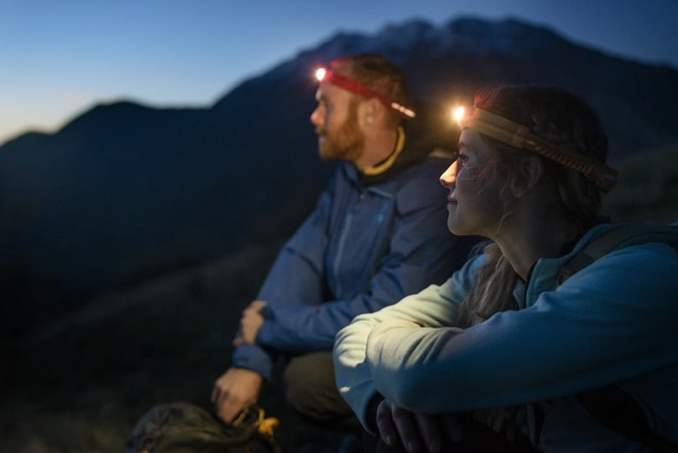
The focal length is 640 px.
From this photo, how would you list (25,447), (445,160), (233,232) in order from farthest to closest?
(233,232) → (25,447) → (445,160)

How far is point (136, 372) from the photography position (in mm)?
9322

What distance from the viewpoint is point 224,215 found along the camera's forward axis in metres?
59.5

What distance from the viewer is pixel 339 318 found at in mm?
2753

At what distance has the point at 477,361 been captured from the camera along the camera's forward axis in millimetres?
1271

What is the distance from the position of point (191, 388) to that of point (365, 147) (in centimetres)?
348

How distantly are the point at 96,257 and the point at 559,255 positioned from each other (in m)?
51.3

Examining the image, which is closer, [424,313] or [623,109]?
[424,313]

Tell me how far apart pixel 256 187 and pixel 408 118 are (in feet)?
210

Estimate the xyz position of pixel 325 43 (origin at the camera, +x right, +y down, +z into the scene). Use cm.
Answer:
(-159, -2231, 7774)

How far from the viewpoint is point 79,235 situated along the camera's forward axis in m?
56.9

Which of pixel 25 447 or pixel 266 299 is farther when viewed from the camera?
pixel 25 447

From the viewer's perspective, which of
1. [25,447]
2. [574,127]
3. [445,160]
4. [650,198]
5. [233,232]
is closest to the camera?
[574,127]

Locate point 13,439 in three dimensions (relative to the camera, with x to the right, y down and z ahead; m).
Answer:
(-2.64, 1.73, 5.17)

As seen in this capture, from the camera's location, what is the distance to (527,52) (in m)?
70.4

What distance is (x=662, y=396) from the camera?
50.7 inches

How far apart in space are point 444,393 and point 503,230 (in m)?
0.48

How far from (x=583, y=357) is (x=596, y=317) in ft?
0.27

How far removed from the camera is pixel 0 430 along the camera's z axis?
20.1 ft

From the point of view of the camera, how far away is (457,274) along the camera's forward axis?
6.58 ft

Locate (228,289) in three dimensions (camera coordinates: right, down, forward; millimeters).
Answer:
(-2335, 1332, 13505)

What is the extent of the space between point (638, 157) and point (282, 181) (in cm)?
5319

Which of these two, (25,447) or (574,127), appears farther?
(25,447)
